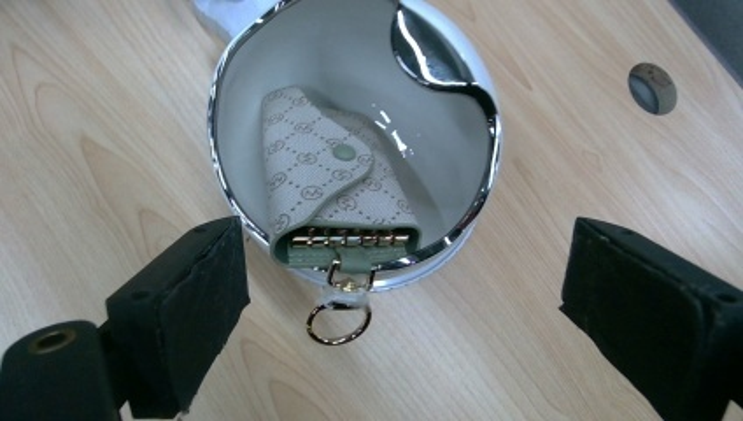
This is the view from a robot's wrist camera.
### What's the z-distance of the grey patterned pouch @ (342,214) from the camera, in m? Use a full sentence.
The distance from the camera to the grey patterned pouch @ (342,214) is 0.150 m.

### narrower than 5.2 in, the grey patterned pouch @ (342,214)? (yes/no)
yes

